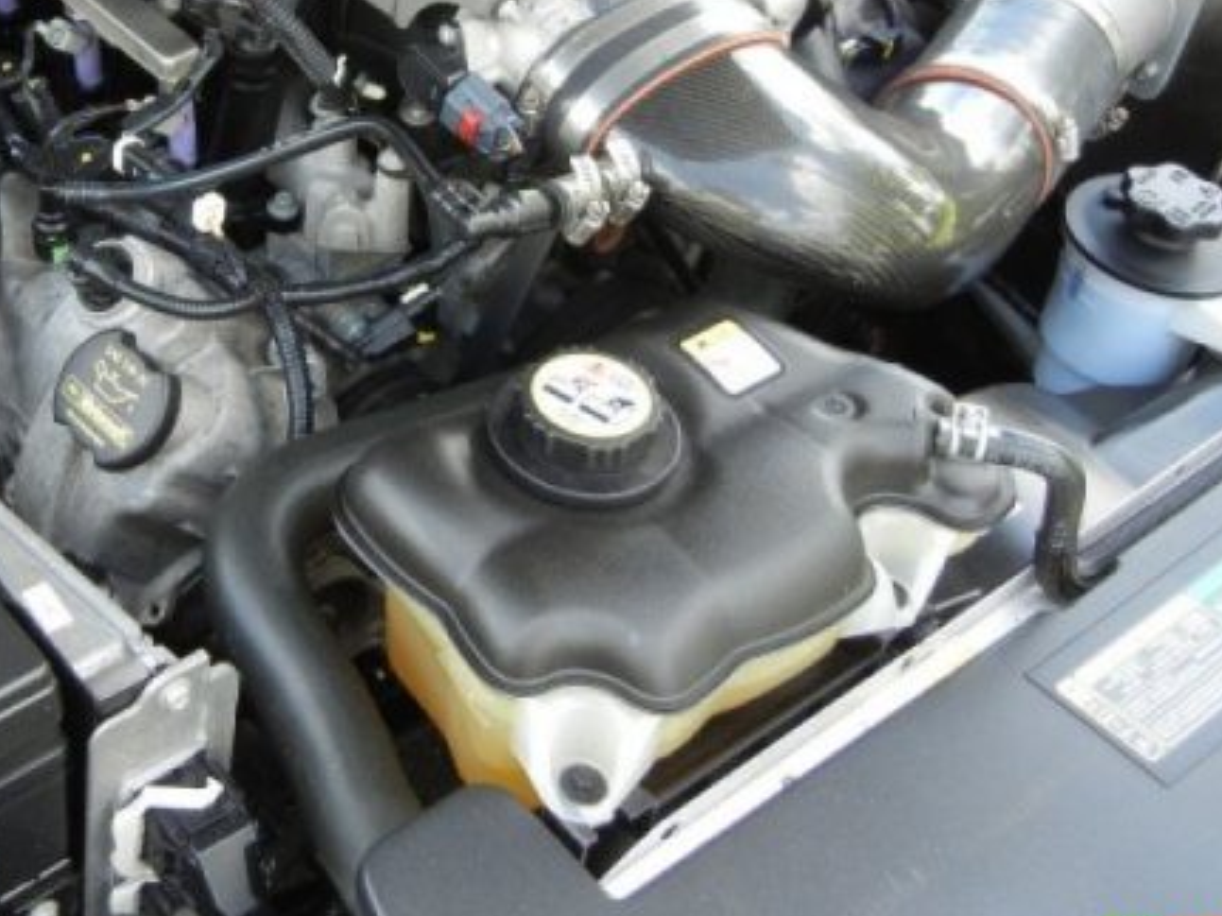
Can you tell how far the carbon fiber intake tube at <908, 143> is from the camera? 1.75 m.
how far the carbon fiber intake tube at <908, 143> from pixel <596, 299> 0.26 m.
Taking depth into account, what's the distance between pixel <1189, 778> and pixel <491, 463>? 0.42 m.
